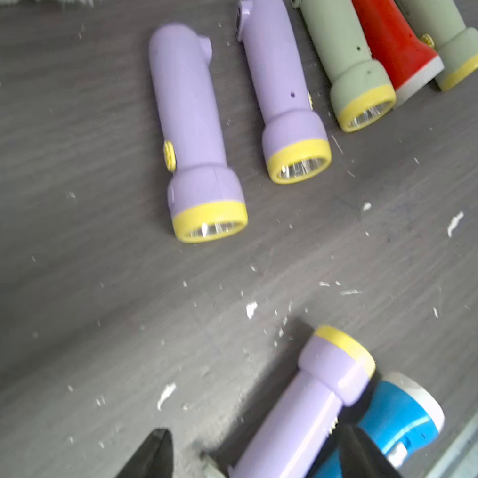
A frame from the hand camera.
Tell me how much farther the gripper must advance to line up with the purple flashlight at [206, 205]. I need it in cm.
It's 10.9cm.
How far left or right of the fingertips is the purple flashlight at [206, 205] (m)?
For the purple flashlight at [206, 205]: 0.025m left.
